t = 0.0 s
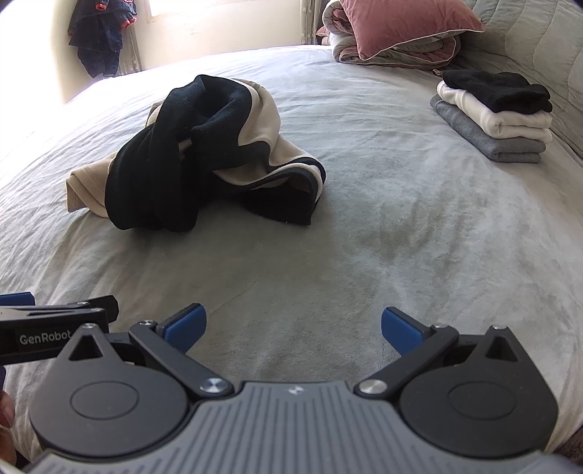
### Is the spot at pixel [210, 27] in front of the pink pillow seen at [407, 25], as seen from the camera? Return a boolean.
False

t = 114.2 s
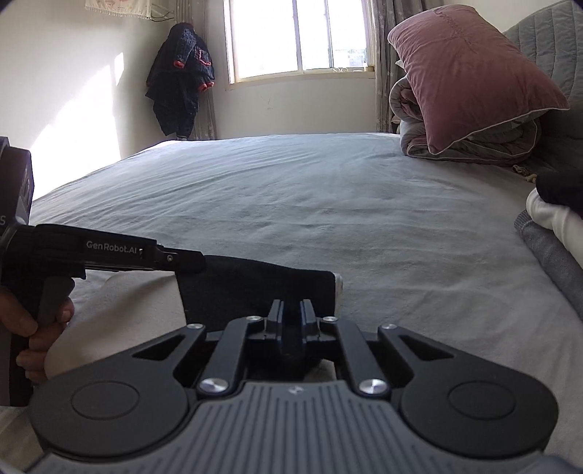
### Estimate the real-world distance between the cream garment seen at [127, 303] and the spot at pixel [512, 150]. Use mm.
~924 mm

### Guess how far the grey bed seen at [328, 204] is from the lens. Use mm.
397 mm from the camera.

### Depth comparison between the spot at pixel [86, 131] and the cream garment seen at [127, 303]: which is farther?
Looks like the spot at pixel [86, 131].

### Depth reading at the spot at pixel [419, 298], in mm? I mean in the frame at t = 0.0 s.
The camera is 164 mm from the spot at pixel [419, 298].

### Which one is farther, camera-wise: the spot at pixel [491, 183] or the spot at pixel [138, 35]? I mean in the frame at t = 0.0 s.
The spot at pixel [138, 35] is further.

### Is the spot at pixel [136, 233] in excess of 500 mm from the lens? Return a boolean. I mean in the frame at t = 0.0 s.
False

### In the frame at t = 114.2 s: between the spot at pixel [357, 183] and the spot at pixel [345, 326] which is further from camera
The spot at pixel [357, 183] is further.

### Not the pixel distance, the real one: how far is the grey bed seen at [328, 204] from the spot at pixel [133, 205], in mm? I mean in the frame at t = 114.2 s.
396 mm or so.

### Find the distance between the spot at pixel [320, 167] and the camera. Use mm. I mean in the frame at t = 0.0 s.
Around 239 mm.

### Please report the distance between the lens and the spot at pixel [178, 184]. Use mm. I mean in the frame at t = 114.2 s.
Looks like 590 mm.

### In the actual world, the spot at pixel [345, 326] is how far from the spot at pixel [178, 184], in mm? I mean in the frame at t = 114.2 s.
It comes to 598 mm.

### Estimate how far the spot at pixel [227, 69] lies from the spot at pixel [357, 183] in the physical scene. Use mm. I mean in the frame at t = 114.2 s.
I'd say 2408 mm.

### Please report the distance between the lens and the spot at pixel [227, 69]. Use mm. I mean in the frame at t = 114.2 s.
Maybe 2169 mm.

